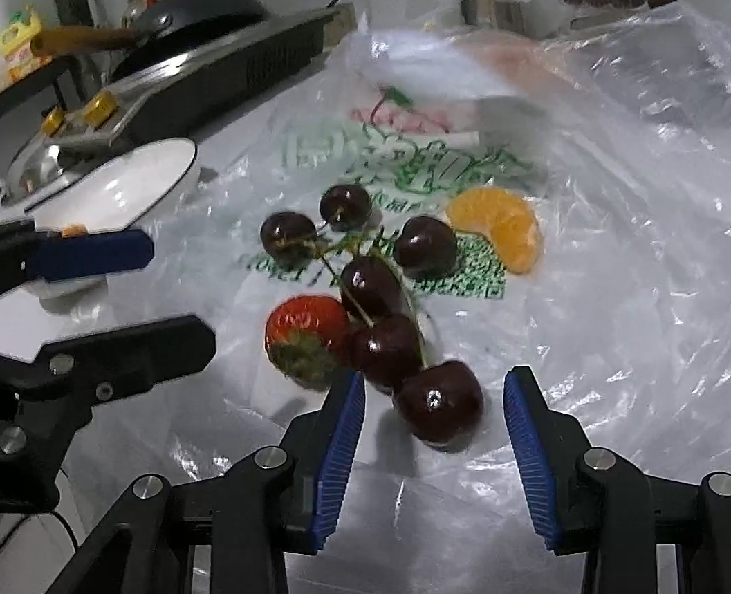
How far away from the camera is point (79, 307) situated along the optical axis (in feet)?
0.779

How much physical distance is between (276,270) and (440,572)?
16.4 cm

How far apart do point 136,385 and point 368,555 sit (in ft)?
0.268

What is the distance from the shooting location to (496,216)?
0.626 feet

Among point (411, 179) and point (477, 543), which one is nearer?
point (477, 543)

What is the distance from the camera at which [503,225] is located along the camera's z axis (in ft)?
0.607

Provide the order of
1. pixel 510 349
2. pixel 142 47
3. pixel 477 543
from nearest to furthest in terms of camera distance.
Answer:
pixel 477 543 < pixel 510 349 < pixel 142 47

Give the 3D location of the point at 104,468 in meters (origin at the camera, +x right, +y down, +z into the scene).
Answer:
(-0.114, 0.074, 0.147)

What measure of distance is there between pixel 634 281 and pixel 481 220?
0.079m

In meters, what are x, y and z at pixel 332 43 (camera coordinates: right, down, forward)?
(-0.071, -0.435, 0.645)

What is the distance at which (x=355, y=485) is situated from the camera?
0.130 m

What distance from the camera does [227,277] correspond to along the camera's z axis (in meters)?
0.224

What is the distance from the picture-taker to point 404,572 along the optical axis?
0.347ft

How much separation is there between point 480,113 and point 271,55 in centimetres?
38.9

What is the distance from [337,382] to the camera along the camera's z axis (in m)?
0.114

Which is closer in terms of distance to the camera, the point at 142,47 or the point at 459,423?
the point at 459,423

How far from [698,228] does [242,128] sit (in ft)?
1.359

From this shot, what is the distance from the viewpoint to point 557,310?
158mm

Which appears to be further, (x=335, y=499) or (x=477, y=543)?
(x=477, y=543)

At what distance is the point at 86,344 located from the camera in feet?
0.311

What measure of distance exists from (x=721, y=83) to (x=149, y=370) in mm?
202

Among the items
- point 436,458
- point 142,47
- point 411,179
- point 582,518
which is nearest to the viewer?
point 582,518

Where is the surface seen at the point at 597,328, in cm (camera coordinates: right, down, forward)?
(8.7, 1.3, 14.3)
